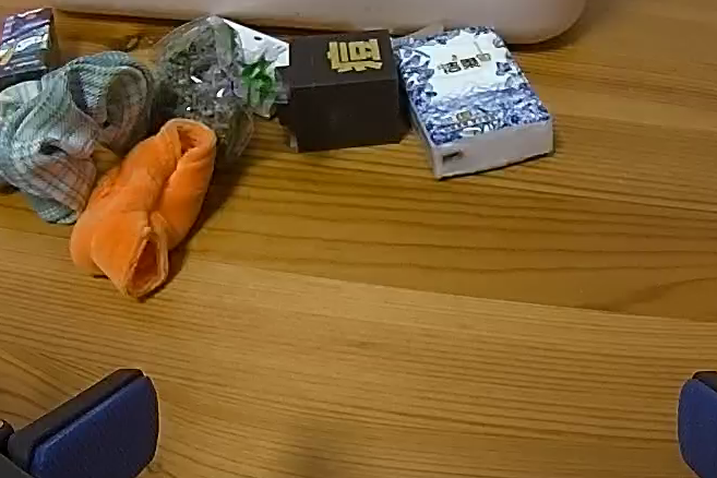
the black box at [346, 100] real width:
41 mm
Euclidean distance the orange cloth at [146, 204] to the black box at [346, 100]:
83 mm
